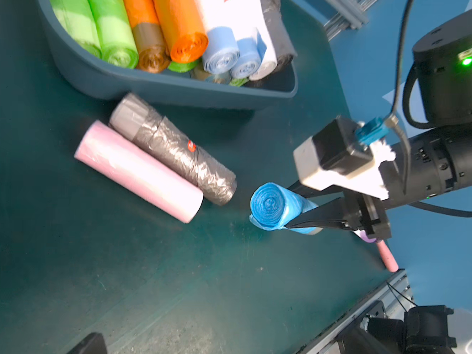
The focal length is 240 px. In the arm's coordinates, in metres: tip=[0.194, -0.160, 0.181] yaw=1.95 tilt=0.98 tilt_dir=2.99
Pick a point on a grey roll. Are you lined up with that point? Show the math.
Grey roll: pixel (175, 150)
Going straight down, the gripper lands at: (113, 308)
Error right in the image: about 0.032 m
Error up in the image: about 0.146 m
Image right, in the arm's axes = (cos(yaw), sin(yaw)) = (cos(1.95), sin(1.95)) = (-0.370, 0.929)
Image up, in the arm's axes = (-sin(yaw), cos(yaw)) = (-0.929, -0.370)
Move = error right * image right + error up * image up = 0.032 * (-0.370, 0.929) + 0.146 * (-0.929, -0.370) = (-0.147, -0.024) m
Goal = tip + move = (0.194, -0.160) + (-0.147, -0.024) = (0.047, -0.184) m
Distance to move = sqrt((-0.147)^2 + (-0.024)^2) = 0.149 m
Lined up (within 0.02 m)? 0.149 >= 0.02, so no
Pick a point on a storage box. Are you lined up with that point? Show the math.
Storage box: pixel (145, 84)
Going straight down, the gripper lands at: (113, 308)
Error right in the image: about -0.012 m, after correcting for the viewing angle (in raw pixels, the point is right of the landing spot)
Error up in the image: about 0.191 m
Image right, in the arm's axes = (cos(yaw), sin(yaw)) = (cos(1.95), sin(1.95)) = (-0.370, 0.929)
Image up, in the arm's axes = (-sin(yaw), cos(yaw)) = (-0.929, -0.370)
Move = error right * image right + error up * image up = -0.012 * (-0.370, 0.929) + 0.191 * (-0.929, -0.370) = (-0.173, -0.082) m
Goal = tip + move = (0.194, -0.160) + (-0.173, -0.082) = (0.021, -0.242) m
Distance to move = sqrt((-0.173)^2 + (-0.082)^2) = 0.191 m
Lined up (within 0.02 m)? 0.191 >= 0.02, so no
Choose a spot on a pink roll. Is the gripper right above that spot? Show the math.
Pink roll: pixel (138, 171)
Going straight down, the gripper lands at: (113, 308)
Error right in the image: about -0.003 m
Error up in the image: about 0.115 m
Image right, in the arm's axes = (cos(yaw), sin(yaw)) = (cos(1.95), sin(1.95)) = (-0.370, 0.929)
Image up, in the arm's axes = (-sin(yaw), cos(yaw)) = (-0.929, -0.370)
Move = error right * image right + error up * image up = -0.003 * (-0.370, 0.929) + 0.115 * (-0.929, -0.370) = (-0.106, -0.045) m
Goal = tip + move = (0.194, -0.160) + (-0.106, -0.045) = (0.088, -0.205) m
Distance to move = sqrt((-0.106)^2 + (-0.045)^2) = 0.115 m
Lined up (within 0.02 m)? 0.115 >= 0.02, so no
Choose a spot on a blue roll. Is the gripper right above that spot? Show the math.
Blue roll: pixel (269, 205)
Going straight down, the gripper lands at: (113, 308)
Error right in the image: about 0.129 m
Error up in the image: about 0.096 m
Image right, in the arm's axes = (cos(yaw), sin(yaw)) = (cos(1.95), sin(1.95)) = (-0.370, 0.929)
Image up, in the arm's axes = (-sin(yaw), cos(yaw)) = (-0.929, -0.370)
Move = error right * image right + error up * image up = 0.129 * (-0.370, 0.929) + 0.096 * (-0.929, -0.370) = (-0.137, 0.084) m
Goal = tip + move = (0.194, -0.160) + (-0.137, 0.084) = (0.057, -0.076) m
Distance to move = sqrt((-0.137)^2 + 0.084^2) = 0.161 m
Lined up (within 0.02 m)? 0.161 >= 0.02, so no
